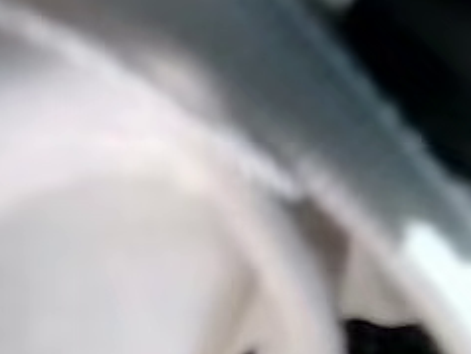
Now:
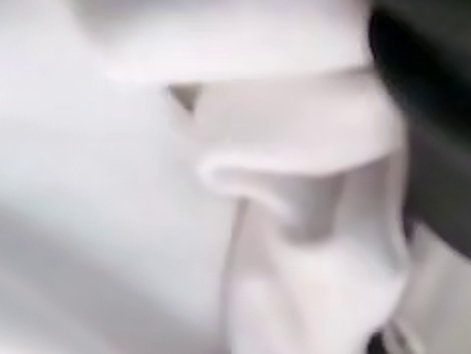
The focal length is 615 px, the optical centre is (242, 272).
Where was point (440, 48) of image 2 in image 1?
on the gripper
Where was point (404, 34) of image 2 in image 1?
on the gripper
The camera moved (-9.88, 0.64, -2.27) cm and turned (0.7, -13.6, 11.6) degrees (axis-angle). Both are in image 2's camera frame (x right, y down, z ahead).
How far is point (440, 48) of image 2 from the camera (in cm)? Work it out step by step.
Match in image 1: it moves with the camera, so can't triangulate
Depth by eye: about 7.1 cm
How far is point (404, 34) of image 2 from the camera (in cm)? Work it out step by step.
Match in image 1: it moves with the camera, so can't triangulate
Depth by eye: about 7.4 cm
